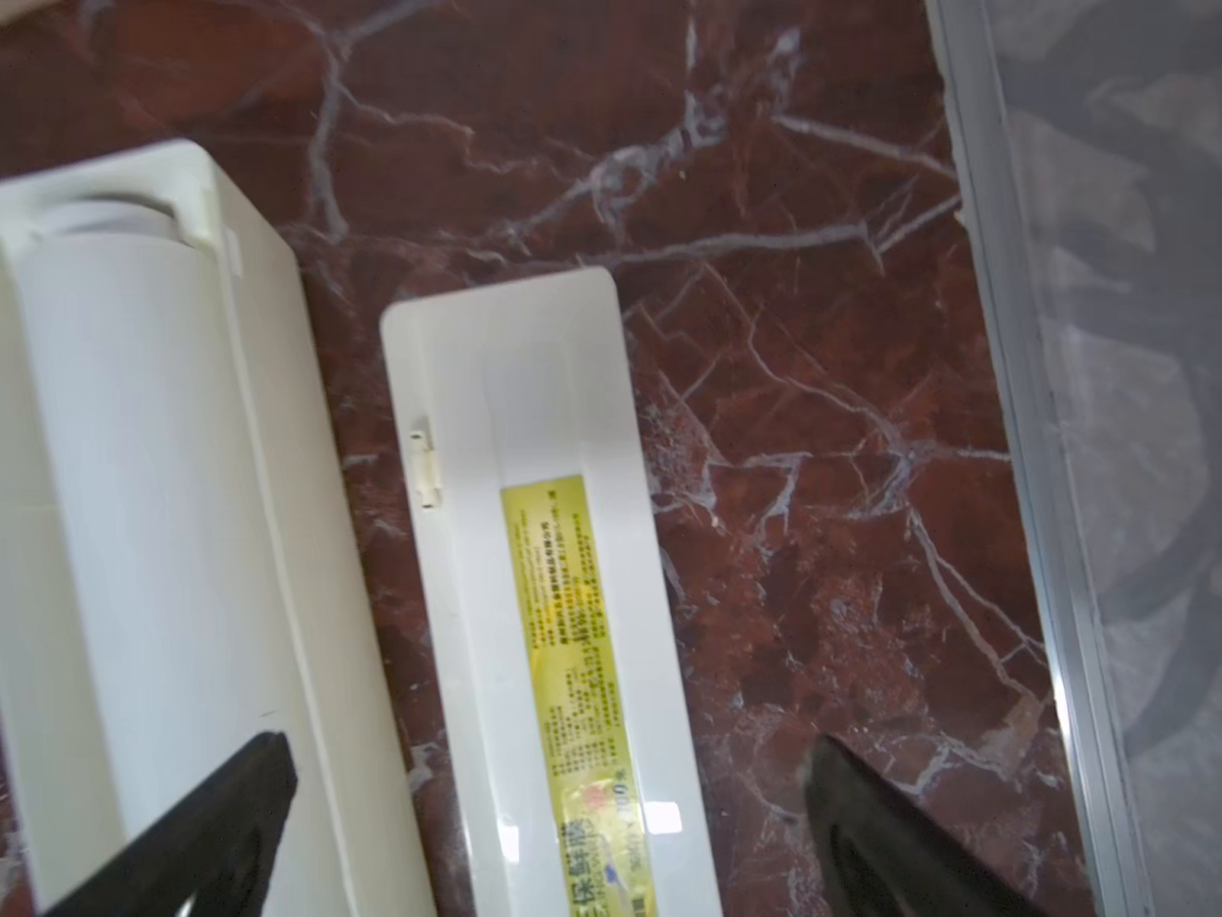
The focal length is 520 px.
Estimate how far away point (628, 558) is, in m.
0.202
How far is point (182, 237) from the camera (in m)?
0.169
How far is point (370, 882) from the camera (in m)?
0.165
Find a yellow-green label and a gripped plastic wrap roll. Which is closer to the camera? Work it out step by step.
Yellow-green label: pixel (553, 552), depth ~ 20.3 cm
Gripped plastic wrap roll: pixel (192, 657), depth ~ 14.9 cm
Comparison: 14.9 < 20.3
Closer: gripped plastic wrap roll
